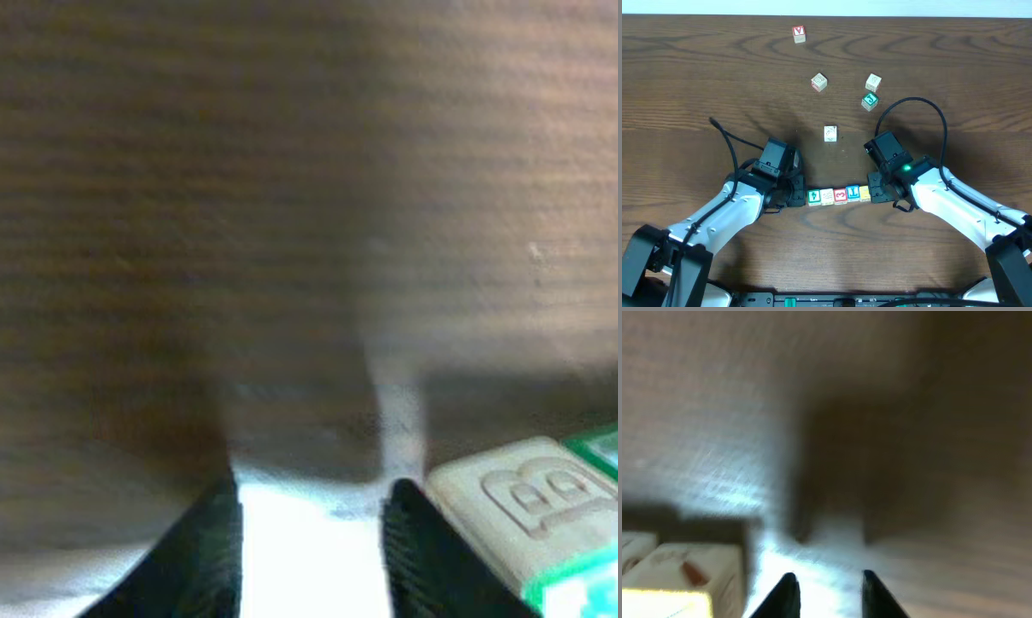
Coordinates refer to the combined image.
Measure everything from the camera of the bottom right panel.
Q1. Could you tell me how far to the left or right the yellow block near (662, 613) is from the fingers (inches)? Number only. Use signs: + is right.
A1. -1.7

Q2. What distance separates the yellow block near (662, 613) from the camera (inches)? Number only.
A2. 3.3

